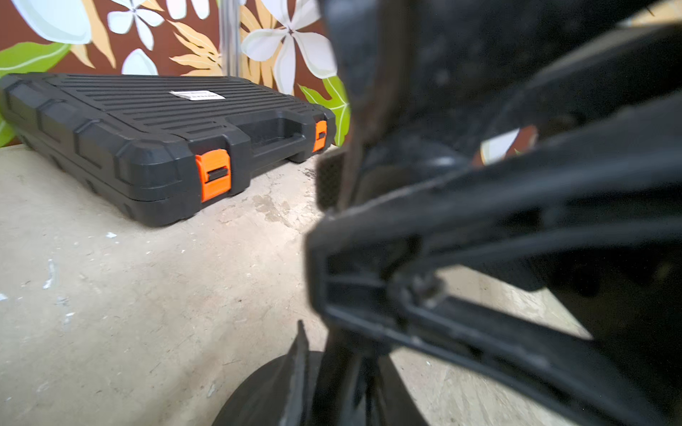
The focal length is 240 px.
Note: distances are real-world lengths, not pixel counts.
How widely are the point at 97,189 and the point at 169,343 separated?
18.1 centimetres

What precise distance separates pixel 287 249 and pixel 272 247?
16 millimetres

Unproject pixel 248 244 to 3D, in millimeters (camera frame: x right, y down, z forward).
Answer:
(-96, 31, 250)

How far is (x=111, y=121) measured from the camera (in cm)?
22.6

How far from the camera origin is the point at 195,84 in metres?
0.413

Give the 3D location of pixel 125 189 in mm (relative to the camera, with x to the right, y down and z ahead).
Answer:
(-186, -19, 206)

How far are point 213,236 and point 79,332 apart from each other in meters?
0.111

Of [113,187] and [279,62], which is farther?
[279,62]

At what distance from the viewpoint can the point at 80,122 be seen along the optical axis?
0.725 ft

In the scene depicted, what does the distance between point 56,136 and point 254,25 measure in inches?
19.32

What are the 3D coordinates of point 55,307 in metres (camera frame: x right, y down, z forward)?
(-0.196, 0.061, 0.164)

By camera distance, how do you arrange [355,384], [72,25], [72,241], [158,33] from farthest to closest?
[158,33] → [72,25] → [72,241] → [355,384]

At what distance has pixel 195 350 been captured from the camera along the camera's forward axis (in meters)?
0.163

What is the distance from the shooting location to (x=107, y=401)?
0.134 meters

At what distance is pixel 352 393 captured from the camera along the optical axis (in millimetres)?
66

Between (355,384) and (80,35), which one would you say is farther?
(80,35)

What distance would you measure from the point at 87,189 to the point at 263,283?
0.752 ft

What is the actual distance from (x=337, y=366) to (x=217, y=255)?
19.8 centimetres

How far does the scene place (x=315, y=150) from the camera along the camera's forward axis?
44.5 cm

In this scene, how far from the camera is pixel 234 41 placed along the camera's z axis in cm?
58.8

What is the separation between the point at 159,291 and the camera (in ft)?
0.622

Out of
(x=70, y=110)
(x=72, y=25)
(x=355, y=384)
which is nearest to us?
(x=355, y=384)

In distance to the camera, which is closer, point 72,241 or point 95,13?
point 72,241
